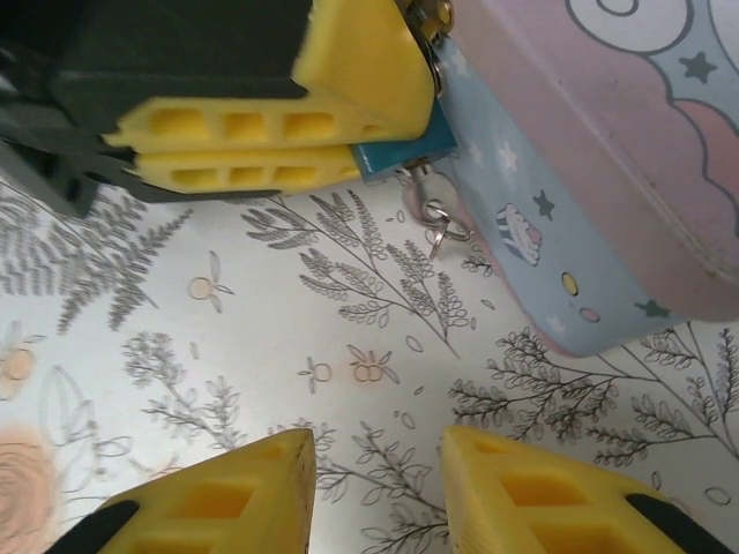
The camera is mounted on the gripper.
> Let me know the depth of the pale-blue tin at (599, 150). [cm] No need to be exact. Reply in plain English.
Seen from the camera, the pale-blue tin at (599, 150) lies at a depth of 8 centimetres.
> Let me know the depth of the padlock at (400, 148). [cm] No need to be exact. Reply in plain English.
Seen from the camera, the padlock at (400, 148) lies at a depth of 10 centimetres.
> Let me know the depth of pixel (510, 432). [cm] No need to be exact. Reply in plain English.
Seen from the camera, pixel (510, 432) lies at a depth of 13 centimetres.
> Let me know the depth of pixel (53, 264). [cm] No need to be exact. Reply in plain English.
Seen from the camera, pixel (53, 264) lies at a depth of 16 centimetres.
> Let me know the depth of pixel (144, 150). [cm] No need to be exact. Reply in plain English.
Seen from the camera, pixel (144, 150) lies at a depth of 9 centimetres.
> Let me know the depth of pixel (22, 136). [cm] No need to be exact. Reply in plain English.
Seen from the camera, pixel (22, 136) lies at a depth of 8 centimetres.
